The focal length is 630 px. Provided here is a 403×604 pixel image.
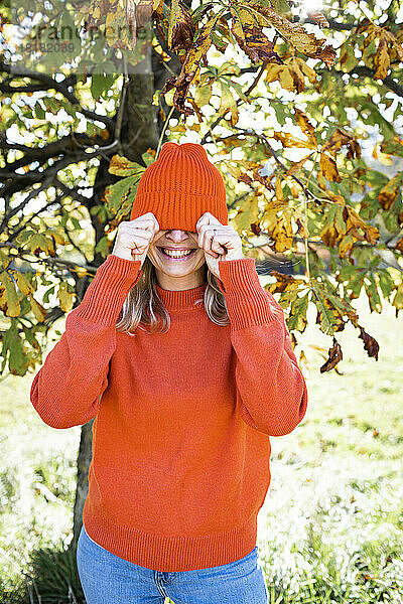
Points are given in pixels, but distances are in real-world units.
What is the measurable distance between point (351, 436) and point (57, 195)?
10.2ft

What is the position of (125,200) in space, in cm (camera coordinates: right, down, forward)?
(-24, -32, 202)

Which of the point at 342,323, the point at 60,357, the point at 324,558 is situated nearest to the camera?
the point at 60,357

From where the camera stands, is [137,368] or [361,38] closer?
[137,368]

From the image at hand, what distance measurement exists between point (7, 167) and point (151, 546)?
1741 mm

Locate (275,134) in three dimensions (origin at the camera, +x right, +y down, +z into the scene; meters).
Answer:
(0.21, -0.48, 1.79)

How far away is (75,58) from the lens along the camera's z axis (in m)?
2.23

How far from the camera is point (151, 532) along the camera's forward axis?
144 cm

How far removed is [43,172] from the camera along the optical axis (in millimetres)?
2570

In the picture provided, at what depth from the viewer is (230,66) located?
161 cm

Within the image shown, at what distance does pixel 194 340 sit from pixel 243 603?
617 mm

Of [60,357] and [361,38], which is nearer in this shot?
[60,357]

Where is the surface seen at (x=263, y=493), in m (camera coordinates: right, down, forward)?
(0.16, 0.48, 1.58)

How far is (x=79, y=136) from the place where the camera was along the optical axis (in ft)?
8.66

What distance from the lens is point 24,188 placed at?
266 cm

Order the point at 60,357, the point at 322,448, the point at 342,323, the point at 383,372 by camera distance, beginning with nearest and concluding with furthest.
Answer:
1. the point at 60,357
2. the point at 342,323
3. the point at 322,448
4. the point at 383,372

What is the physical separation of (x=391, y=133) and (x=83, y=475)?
75.1 inches

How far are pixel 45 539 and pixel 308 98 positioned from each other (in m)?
2.38

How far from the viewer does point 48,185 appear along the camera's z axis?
8.39 ft

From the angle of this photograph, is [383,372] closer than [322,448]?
No

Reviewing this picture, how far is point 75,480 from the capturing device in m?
3.83

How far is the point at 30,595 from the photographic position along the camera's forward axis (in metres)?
2.71

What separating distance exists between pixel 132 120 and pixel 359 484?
2.62 metres
